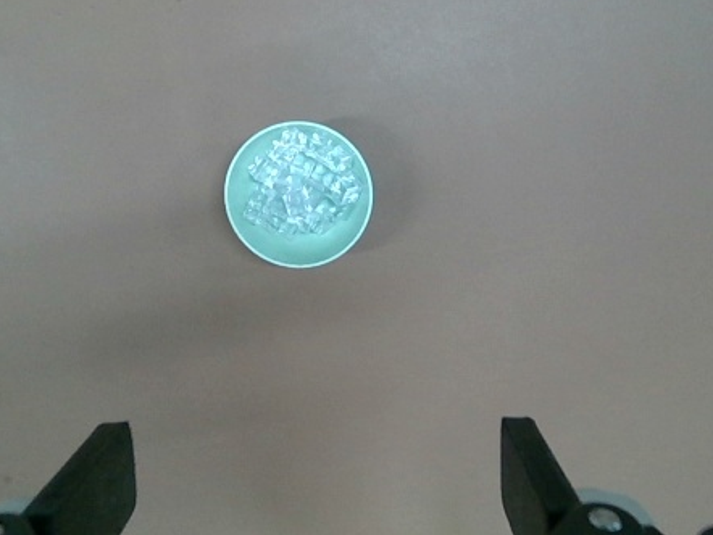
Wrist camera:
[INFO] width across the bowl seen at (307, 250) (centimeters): 13.6
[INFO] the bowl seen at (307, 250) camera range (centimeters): 59.3
